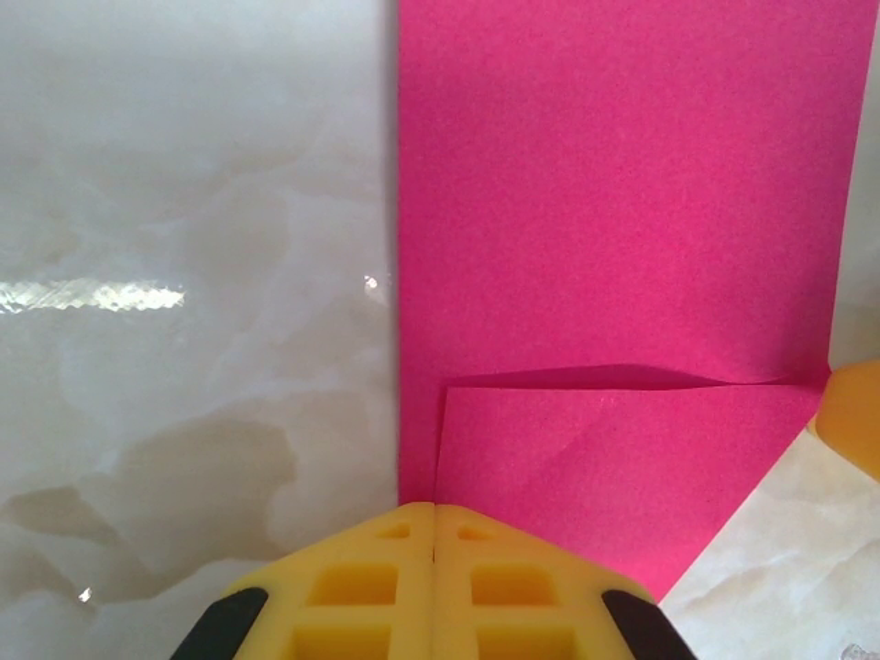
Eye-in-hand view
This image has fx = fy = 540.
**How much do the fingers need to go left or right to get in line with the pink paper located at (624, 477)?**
right 3.6 cm

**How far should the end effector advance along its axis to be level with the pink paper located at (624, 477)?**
1.2 cm

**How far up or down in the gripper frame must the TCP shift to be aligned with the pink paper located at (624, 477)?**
up 0.2 cm

